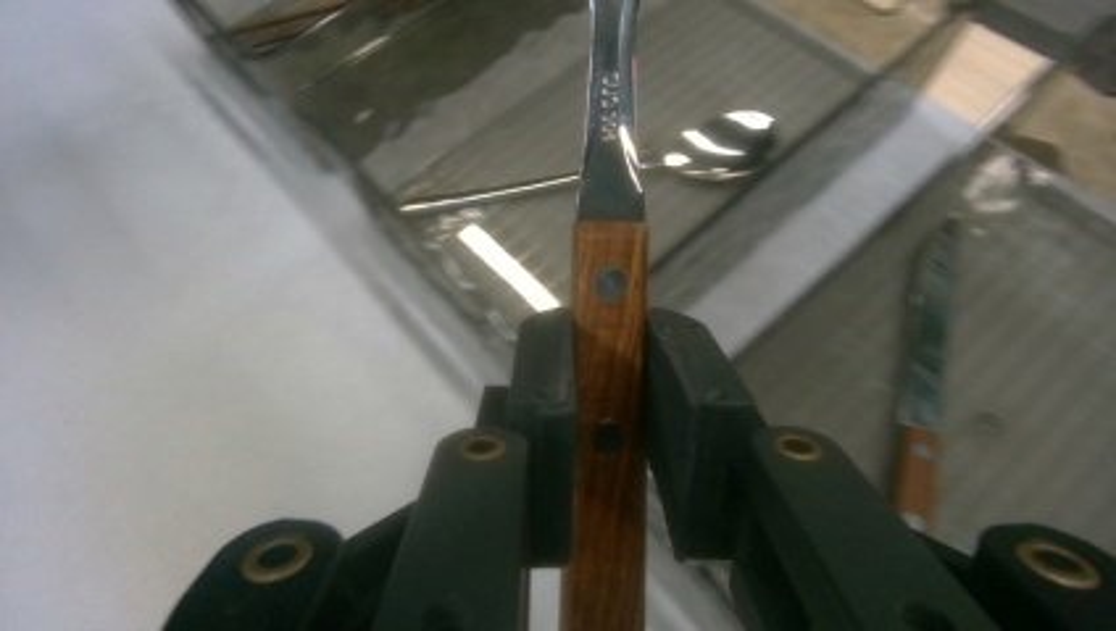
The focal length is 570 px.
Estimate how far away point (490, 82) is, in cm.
32.4
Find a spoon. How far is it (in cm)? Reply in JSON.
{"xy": [717, 143], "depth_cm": 29.6}
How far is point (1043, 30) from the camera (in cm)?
31.8
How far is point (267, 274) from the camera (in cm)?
28.2
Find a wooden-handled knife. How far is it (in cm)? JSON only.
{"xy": [922, 382], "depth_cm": 23.8}
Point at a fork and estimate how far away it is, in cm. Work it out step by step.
Pixel: (609, 327)
Opposite edges: (572, 315), (646, 315)
Span in the image = 646 - 572 = 74 px
Actual span ≈ 1.1 cm
Distance from the camera = focal length × actual span / span in the image = 570 × 1.1 / 74 = 8.5 cm
